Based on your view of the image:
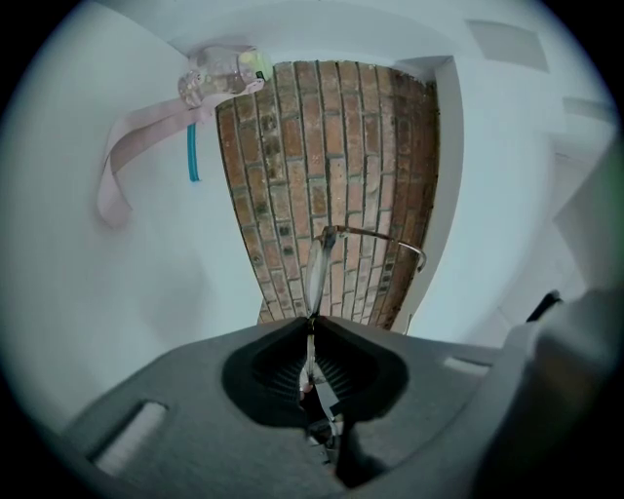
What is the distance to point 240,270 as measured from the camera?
0.442 m

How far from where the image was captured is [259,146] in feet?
1.149

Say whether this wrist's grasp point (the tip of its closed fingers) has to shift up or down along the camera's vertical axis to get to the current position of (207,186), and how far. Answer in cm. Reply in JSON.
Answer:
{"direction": "up", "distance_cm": 20.0}

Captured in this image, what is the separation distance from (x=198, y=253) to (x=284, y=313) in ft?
1.808

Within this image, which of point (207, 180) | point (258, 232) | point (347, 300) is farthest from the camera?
point (347, 300)

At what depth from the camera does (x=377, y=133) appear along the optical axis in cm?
36.1

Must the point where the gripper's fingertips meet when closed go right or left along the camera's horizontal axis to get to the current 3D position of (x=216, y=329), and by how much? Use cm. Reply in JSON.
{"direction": "left", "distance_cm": 24.1}

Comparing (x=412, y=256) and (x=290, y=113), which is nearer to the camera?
(x=290, y=113)

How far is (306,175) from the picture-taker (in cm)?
40.6

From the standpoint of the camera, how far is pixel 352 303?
725mm

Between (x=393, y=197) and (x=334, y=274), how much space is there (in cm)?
37.2

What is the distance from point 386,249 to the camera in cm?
56.6

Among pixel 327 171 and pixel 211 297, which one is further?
pixel 327 171

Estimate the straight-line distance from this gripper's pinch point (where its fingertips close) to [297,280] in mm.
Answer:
499

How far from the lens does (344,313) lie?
76.4 centimetres

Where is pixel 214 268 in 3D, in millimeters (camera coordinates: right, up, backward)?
(-242, -49, -314)

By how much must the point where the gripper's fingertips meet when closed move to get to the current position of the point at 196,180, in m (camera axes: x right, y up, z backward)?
(-0.258, 0.197, -0.138)

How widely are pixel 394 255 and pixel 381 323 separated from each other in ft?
1.867

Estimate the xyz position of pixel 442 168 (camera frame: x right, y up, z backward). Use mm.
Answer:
(414, 260, -352)

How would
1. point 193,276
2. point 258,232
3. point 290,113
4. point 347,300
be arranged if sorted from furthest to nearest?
point 347,300 > point 258,232 > point 290,113 > point 193,276

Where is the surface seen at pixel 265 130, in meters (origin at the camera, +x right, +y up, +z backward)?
(-0.134, 0.325, -0.331)

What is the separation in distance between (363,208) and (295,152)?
275 mm

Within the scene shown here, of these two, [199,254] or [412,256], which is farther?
[412,256]

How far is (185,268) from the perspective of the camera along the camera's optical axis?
22.6 cm

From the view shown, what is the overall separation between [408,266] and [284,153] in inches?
27.05

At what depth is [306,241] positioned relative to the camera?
0.509m

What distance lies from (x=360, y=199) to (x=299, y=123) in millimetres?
293
